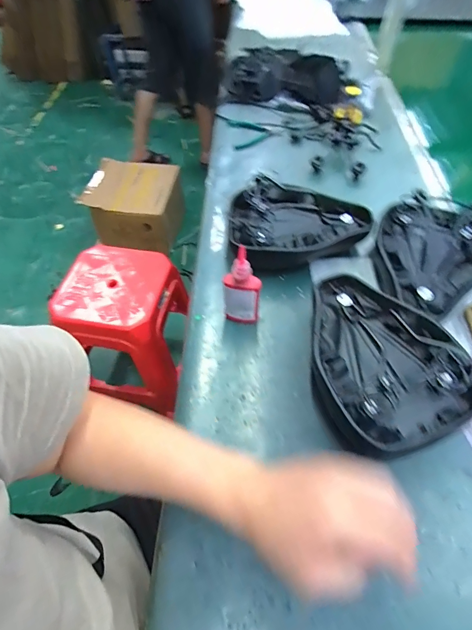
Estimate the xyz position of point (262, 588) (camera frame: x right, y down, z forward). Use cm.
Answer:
(2.8, 29.4, 37.4)

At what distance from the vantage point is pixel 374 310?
0.52 meters

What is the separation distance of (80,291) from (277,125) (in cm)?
73.5

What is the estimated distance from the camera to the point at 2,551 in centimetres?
19.9

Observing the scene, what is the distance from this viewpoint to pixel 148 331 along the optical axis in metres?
0.92

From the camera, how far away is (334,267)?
659mm

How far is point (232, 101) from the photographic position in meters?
1.07

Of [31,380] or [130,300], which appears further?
[130,300]

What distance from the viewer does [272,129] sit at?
3.215 ft

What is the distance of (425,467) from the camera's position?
43.0 cm

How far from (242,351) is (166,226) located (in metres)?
1.20

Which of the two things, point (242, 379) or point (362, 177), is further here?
point (362, 177)

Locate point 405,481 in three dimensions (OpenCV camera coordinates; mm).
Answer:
(203, 199, 416)

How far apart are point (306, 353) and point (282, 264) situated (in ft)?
0.57

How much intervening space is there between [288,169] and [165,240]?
2.901ft

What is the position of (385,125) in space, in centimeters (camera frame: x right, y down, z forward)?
(42.3, -53.4, 98.0)

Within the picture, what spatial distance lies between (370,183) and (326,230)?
263 millimetres

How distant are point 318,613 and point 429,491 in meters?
0.18

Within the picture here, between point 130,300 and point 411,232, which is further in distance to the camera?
point 130,300

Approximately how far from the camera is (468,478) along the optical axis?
1.413ft

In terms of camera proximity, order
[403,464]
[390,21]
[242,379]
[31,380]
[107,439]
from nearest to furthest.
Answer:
[31,380] < [107,439] < [403,464] < [242,379] < [390,21]

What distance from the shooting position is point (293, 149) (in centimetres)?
91.5

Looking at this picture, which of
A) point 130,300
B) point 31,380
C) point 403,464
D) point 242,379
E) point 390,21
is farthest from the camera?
point 390,21
